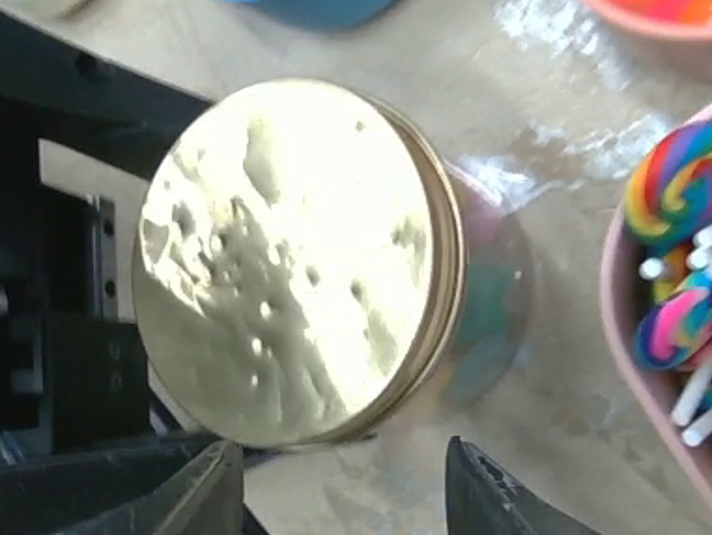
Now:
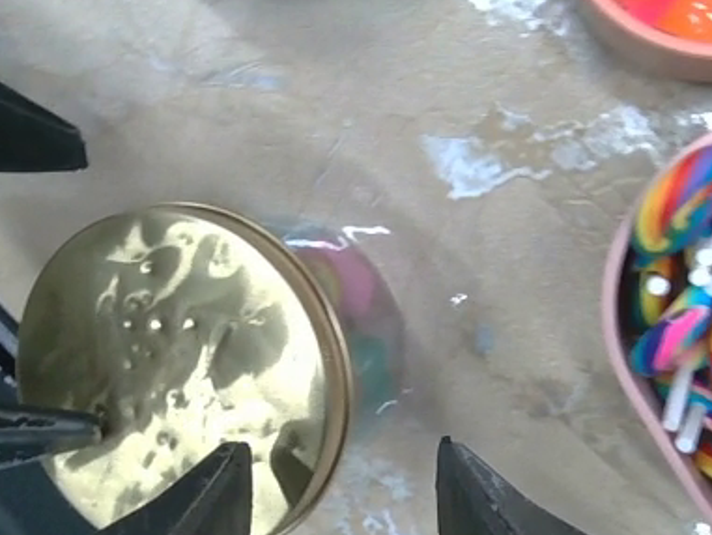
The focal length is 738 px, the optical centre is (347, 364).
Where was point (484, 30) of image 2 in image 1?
[518, 54]
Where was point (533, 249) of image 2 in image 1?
[568, 261]
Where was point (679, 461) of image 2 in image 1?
[688, 457]
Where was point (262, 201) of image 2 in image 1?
hidden
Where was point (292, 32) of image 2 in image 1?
[347, 72]
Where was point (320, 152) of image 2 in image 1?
hidden
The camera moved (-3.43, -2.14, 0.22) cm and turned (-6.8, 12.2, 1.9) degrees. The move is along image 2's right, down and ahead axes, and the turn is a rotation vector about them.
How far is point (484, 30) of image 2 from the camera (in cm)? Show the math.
Match in image 1: (518, 54)
Lens distortion: small
Corrected for the turn = (518, 54) rotated by (6.8, -12.2, -1.9) degrees = (351, -49)
Parallax in x = 351 − 484 = -133 px
Pixels from centre = 351 − 347 = 4 px
Depth = (focal length × move right − pixels from centre × move ahead) / parallax = (738 × (-3.43) − 4 × 0.22) / (-133) = (-2531.34 − 0.88) / (-133) = -2532.22 / (-133) = 19.0 cm
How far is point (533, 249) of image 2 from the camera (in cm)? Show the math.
Match in image 1: (568, 261)
Lens distortion: small
Corrected for the turn = (568, 261) rotated by (6.8, -12.2, -1.9) degrees = (403, 171)
Parallax in x = 403 − 533 = -130 px
Pixels from centre = 403 − 347 = 56 px
Depth = (focal length × move right − pixels from centre × move ahead) / parallax = (738 × (-3.43) − 56 × 0.22) / (-130) = (-2531.34 − 12.32) / (-130) = -2543.66 / (-130) = 19.6 cm
